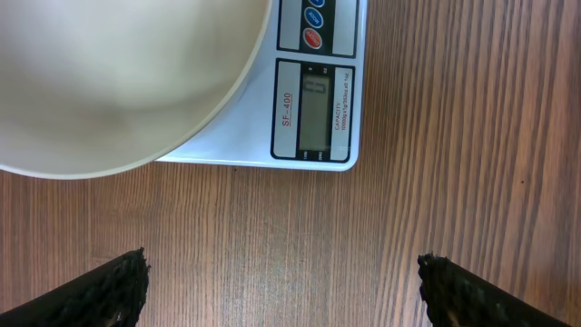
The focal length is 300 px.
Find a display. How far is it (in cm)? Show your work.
Pixel: (313, 141)
Edges: (314, 150), (315, 75)
Span in pixels = sqrt((315 - 314)^2 + (150 - 75)^2) = 75 px
True span ≈ 5.2 cm
Distance from the camera = focal length * true span / span in pixels = 300 * 5.2 / 75 = 20.8 cm
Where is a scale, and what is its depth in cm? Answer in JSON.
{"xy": [287, 126], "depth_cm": 20.0}
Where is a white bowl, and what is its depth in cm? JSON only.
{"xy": [123, 69], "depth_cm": 17.8}
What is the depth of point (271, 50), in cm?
19.7
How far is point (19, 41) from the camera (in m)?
0.168
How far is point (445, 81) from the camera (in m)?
0.222
